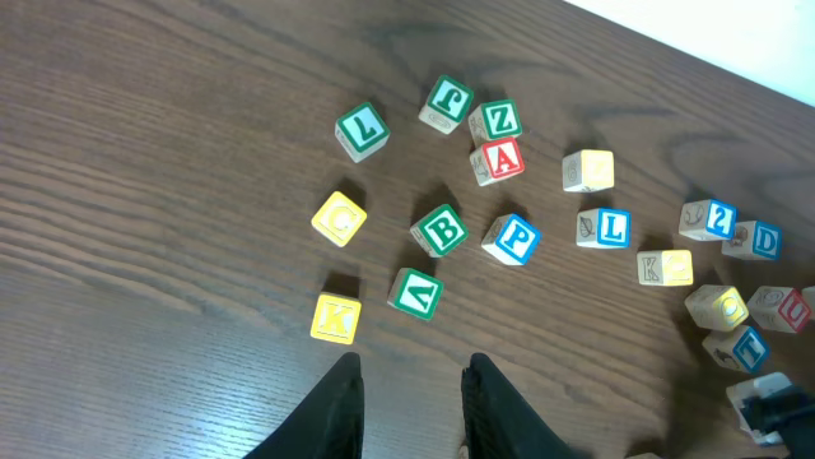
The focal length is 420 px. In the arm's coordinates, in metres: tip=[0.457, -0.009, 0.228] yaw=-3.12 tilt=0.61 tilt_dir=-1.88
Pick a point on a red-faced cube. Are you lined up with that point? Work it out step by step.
Red-faced cube: at (497, 160)
Spot straight below the gripper: (344, 308)
Gap right in the picture ≈ 0.115 m
Gap up in the picture ≈ 0.115 m
Picture right, in the arm's axes = (cos(yaw), sin(yaw)) = (cos(-3.12), sin(-3.12)) = (-1.000, -0.022)
Picture up, in the arm's axes = (-sin(yaw), cos(yaw)) = (0.022, -1.000)
Move = gap right × picture right + gap up × picture up = 0.115 × (-1.000, -0.022) + 0.115 × (0.022, -1.000) = (-0.112, -0.118) m
New position = tip + move = (0.457, -0.009) + (-0.112, -0.118) = (0.345, -0.127) m
Length of the move = √((-0.112)² + (-0.118)²) = 0.163 m
Lined up (within 0.02 m)? 0.163 ≥ 0.02, so no
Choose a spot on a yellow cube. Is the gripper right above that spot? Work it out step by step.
Yellow cube: at (338, 221)
Spot straight below the gripper: (344, 308)
Gap right in the picture ≈ -0.007 m
Gap up in the picture ≈ 0.062 m
Picture right, in the arm's axes = (cos(yaw), sin(yaw)) = (cos(-3.12), sin(-3.12)) = (-1.000, -0.022)
Picture up, in the arm's axes = (-sin(yaw), cos(yaw)) = (0.022, -1.000)
Move = gap right × picture right + gap up × picture up = -0.007 × (-1.000, -0.022) + 0.062 × (0.022, -1.000) = (0.008, -0.062) m
New position = tip + move = (0.457, -0.009) + (0.008, -0.062) = (0.465, -0.071) m
Length of the move = √(0.008² + (-0.062)²) = 0.063 m
Lined up (within 0.02 m)? 0.063 ≥ 0.02, so no
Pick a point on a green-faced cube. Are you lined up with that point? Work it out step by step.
Green-faced cube: at (361, 129)
Spot straight below the gripper: (344, 308)
Gap right in the picture ≈ 0.008 m
Gap up in the picture ≈ 0.130 m
Picture right, in the arm's axes = (cos(yaw), sin(yaw)) = (cos(-3.12), sin(-3.12)) = (-1.000, -0.022)
Picture up, in the arm's axes = (-sin(yaw), cos(yaw)) = (0.022, -1.000)
Move = gap right × picture right + gap up × picture up = 0.008 × (-1.000, -0.022) + 0.130 × (0.022, -1.000) = (-0.005, -0.130) m
New position = tip + move = (0.457, -0.009) + (-0.005, -0.130) = (0.452, -0.139) m
Length of the move = √((-0.005)² + (-0.130)²) = 0.130 m
Lined up (within 0.02 m)? 0.130 ≥ 0.02, so no
